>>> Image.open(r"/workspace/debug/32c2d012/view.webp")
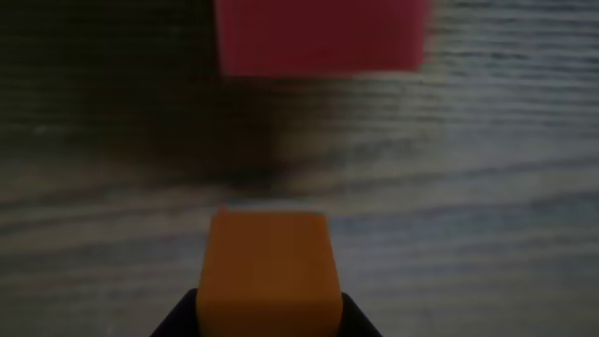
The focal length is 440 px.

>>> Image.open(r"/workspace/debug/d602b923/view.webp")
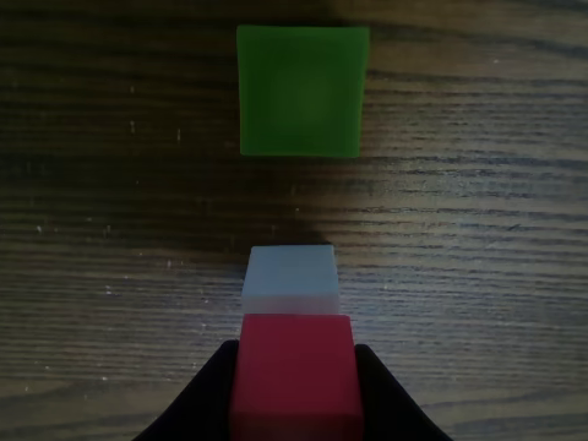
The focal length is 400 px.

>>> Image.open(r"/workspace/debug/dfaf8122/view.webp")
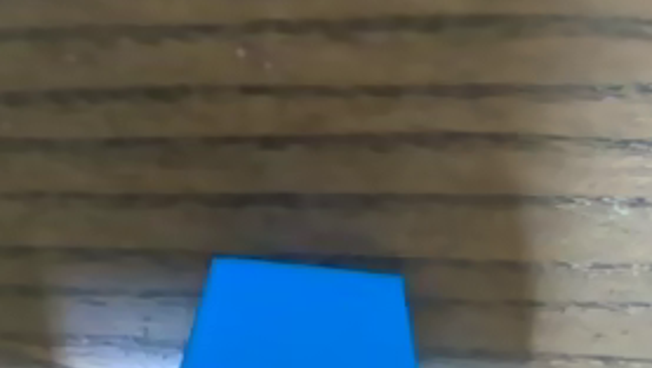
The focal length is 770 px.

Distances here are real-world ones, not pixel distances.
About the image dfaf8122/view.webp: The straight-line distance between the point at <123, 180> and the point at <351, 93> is 3.1cm.
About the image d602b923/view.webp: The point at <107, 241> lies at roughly 12.5cm from the camera.
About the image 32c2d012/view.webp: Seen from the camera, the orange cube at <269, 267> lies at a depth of 8.4cm.
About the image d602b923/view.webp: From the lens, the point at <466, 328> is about 13.8cm away.
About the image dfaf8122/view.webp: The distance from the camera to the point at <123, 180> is 9.8cm.
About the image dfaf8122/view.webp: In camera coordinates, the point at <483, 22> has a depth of 9.1cm.
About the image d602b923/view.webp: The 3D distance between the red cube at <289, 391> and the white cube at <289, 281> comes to 3.4cm.
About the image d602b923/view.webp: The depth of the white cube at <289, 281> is 10.6cm.
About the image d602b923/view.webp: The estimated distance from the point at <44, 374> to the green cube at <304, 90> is 14.5cm.
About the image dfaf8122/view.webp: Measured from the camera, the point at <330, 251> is 10.1cm away.
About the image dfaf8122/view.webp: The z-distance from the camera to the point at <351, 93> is 9.4cm.
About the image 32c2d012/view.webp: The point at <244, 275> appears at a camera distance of 8.2cm.
